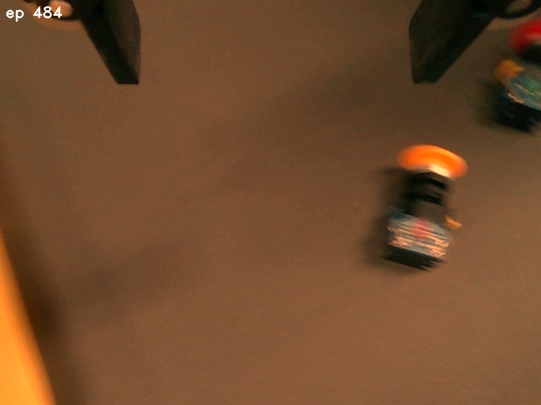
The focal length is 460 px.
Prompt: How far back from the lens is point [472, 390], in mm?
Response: 285 mm

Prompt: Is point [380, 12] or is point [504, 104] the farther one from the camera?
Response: point [380, 12]

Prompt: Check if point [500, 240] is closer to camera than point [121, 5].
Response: no

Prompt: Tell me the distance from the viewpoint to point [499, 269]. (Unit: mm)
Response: 317 mm

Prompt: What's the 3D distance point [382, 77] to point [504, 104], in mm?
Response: 93 mm

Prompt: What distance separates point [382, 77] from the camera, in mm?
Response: 383 mm

